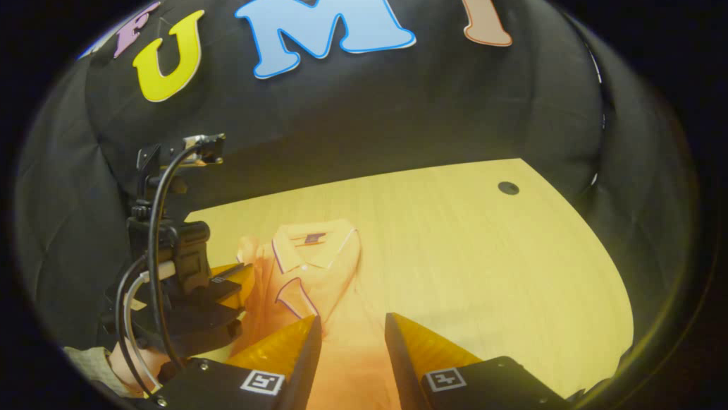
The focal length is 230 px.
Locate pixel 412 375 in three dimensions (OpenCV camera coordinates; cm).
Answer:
(2.3, 8.3, 7.0)

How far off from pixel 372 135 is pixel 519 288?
486 mm

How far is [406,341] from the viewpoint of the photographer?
10.2cm

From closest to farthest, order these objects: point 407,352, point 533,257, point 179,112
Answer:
point 407,352 → point 533,257 → point 179,112

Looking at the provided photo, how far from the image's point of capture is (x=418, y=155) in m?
0.589

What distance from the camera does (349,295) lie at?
1.054 ft

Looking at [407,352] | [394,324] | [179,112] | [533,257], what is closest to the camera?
[407,352]

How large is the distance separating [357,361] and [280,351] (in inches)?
7.72

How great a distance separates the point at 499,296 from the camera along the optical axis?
0.884 ft

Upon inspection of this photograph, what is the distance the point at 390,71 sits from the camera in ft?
1.383

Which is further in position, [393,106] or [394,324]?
[393,106]

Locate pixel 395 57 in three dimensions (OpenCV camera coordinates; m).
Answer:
(0.073, -0.369, 0.395)

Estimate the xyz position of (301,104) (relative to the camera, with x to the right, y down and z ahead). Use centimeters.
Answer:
(-13.9, -26.9, 46.6)

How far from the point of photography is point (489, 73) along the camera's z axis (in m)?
0.413

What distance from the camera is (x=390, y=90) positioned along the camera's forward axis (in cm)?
45.6

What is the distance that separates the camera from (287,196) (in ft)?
2.041

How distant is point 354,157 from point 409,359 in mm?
551

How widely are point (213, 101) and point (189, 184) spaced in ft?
1.096

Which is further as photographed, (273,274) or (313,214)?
(313,214)

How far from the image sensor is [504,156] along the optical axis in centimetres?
59.3

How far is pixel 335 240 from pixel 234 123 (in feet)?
1.390

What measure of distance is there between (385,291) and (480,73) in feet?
1.943

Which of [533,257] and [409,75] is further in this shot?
[409,75]
